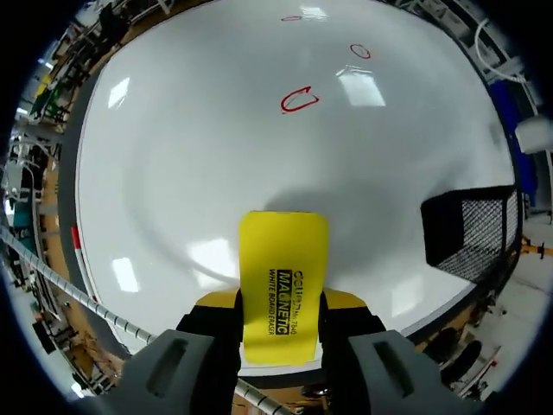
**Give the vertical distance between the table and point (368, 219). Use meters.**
approximately 0.000 meters

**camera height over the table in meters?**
approximately 0.143 meters

